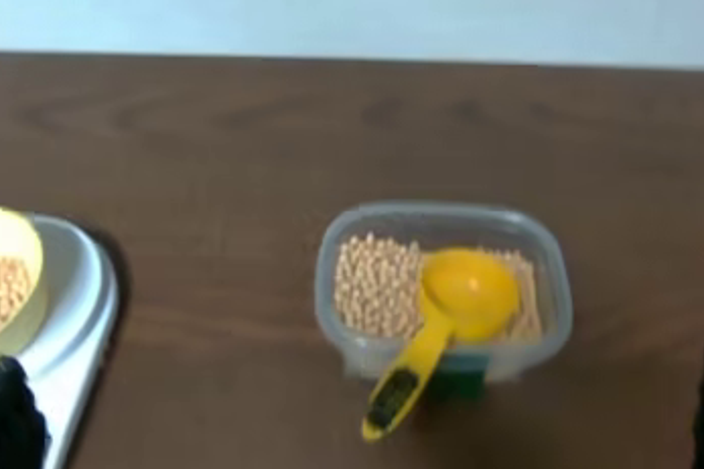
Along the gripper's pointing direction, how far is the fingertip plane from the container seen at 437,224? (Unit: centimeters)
34.0

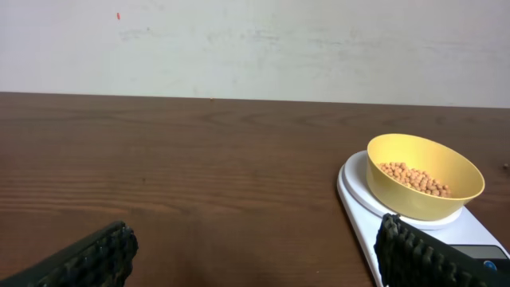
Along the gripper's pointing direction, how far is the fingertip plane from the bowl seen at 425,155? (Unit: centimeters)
22.4

